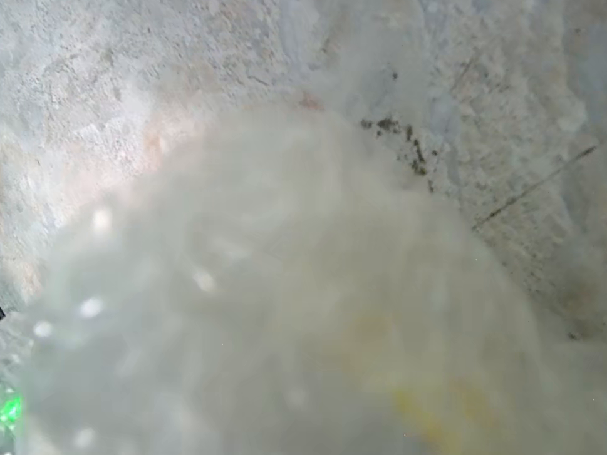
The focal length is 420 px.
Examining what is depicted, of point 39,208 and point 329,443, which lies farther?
point 39,208

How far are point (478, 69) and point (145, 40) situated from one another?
4.53 inches

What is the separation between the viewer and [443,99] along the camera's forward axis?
0.08 m

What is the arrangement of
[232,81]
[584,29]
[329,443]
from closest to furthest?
[584,29], [329,443], [232,81]

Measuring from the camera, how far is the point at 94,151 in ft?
0.63

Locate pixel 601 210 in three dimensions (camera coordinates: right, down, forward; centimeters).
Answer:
(5.3, -0.3, 6.9)

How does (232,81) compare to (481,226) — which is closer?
(481,226)

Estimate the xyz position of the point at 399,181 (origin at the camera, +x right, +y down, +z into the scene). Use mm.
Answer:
(22, -10, 93)

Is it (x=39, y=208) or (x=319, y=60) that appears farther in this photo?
(x=39, y=208)

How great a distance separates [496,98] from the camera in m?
0.08

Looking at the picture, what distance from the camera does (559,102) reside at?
70mm

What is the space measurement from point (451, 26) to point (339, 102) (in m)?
0.03

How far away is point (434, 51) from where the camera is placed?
0.271 ft

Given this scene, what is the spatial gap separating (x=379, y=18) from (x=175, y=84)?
78 mm

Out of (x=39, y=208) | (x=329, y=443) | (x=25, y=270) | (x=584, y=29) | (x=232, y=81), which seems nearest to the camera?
(x=584, y=29)

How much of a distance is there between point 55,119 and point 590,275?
0.23 m

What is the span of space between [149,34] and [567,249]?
13.7 cm

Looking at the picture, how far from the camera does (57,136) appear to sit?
0.21m

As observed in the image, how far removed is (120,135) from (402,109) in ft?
0.41

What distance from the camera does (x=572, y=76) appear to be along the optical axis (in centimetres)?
6.8

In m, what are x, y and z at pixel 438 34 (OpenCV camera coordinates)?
(0.027, -0.036, 0.081)

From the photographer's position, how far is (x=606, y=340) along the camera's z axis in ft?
0.24

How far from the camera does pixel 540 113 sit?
0.07 m
